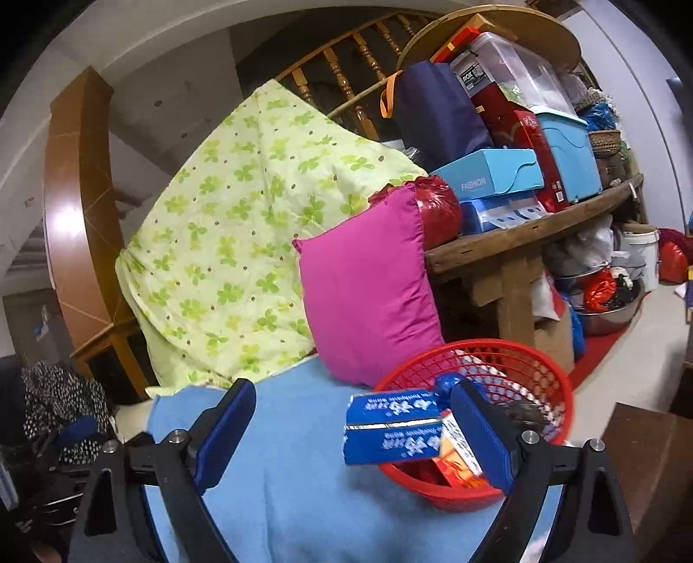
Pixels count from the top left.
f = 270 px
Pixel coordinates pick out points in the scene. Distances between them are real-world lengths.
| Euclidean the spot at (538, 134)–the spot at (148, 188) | 438.8 cm |
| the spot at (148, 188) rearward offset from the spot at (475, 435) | 271.2 cm |
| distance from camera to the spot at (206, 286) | 110.3 cm |
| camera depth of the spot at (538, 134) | 50.3 cm |
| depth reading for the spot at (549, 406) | 23.4 cm |
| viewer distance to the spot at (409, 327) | 44.3 cm |
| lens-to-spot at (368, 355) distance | 49.9 cm |
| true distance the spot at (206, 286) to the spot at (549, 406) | 127.0 cm |
